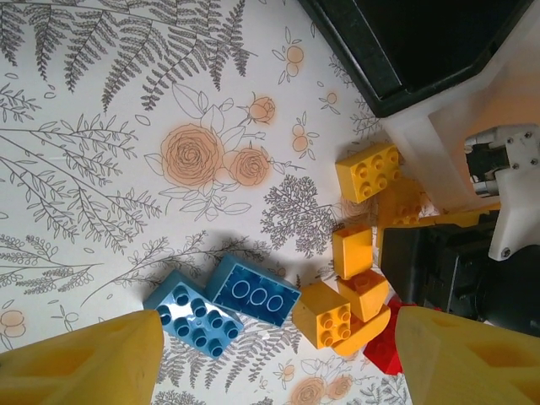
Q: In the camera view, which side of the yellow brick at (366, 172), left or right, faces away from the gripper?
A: Right
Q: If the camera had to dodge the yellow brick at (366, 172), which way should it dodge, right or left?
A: Left
